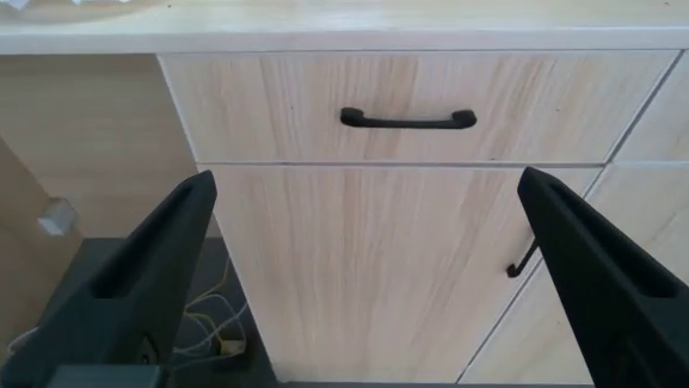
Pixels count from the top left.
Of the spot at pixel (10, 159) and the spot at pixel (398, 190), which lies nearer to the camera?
The spot at pixel (398, 190).

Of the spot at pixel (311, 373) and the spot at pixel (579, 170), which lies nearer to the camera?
The spot at pixel (579, 170).

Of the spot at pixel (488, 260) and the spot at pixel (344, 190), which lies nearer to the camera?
The spot at pixel (344, 190).

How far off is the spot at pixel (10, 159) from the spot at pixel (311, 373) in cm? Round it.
96 centimeters.

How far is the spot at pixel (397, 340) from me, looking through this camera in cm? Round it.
88 centimeters.

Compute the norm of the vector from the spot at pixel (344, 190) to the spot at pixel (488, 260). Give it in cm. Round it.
30 centimeters.

